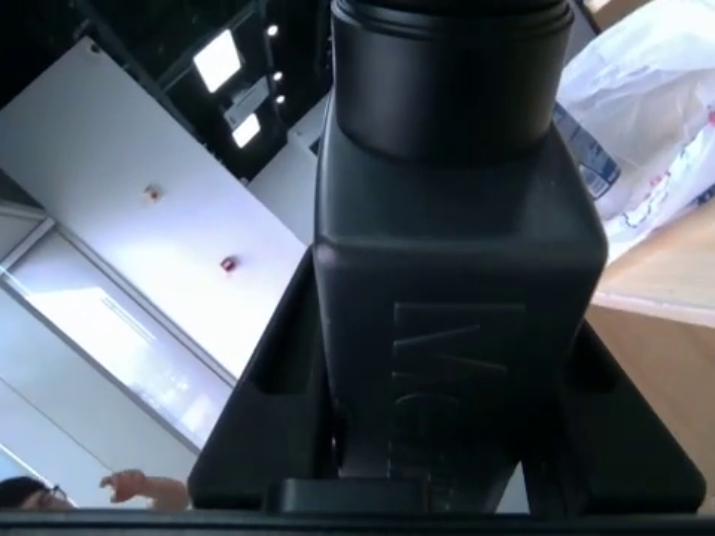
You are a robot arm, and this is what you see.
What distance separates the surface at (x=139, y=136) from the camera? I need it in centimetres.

Its depth is about 419.5 centimetres.

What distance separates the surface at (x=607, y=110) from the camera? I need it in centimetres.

Its depth is about 56.7 centimetres.

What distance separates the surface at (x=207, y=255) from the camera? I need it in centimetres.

Its depth is about 426.4 centimetres.

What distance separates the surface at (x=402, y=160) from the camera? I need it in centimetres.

Its depth is about 6.5 centimetres.

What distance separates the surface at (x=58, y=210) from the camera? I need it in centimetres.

Its depth is about 407.4 centimetres.

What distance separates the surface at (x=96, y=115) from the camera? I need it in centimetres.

Its depth is about 413.0 centimetres.

